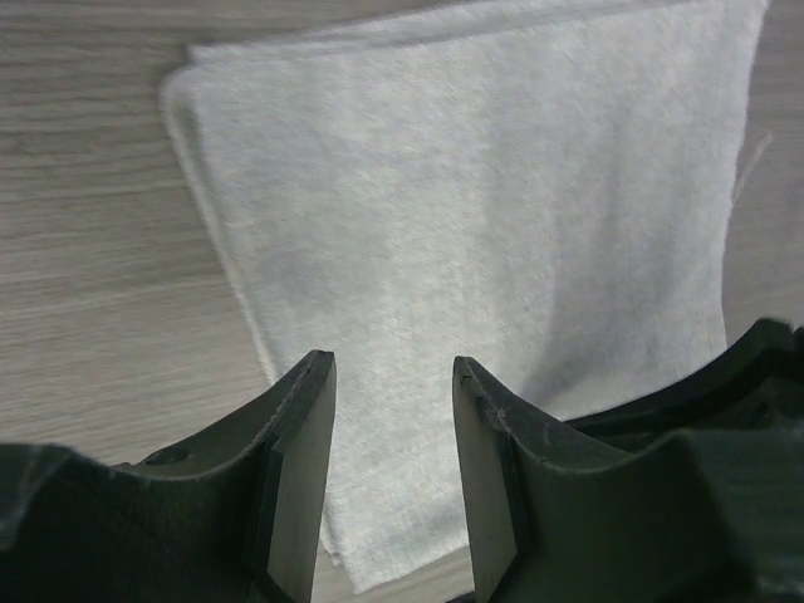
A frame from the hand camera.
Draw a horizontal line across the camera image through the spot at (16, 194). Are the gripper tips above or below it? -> The gripper tips appear below the spot at (16, 194) in the camera image.
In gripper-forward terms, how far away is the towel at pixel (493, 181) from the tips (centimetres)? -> Looks like 9.3 cm.
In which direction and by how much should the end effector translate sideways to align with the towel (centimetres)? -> I'd say 4.2 cm right.
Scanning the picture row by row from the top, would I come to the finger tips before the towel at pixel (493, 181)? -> No.
